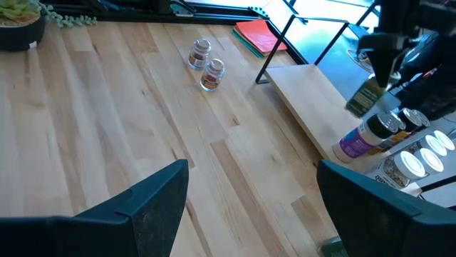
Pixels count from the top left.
How about the jar seen at (198, 56), does it exceed 2 cm across? Write 1 for yes and 0 for no. Answer: 1
If you measured the jar seen at (198, 56) with a tape, what would you get along its longest side? [cm] Roughly is fine. Number only. Answer: 7
Which is the far one, the jar seen at (198, 56) or the black lid seen at (382, 122)? Answer: jar
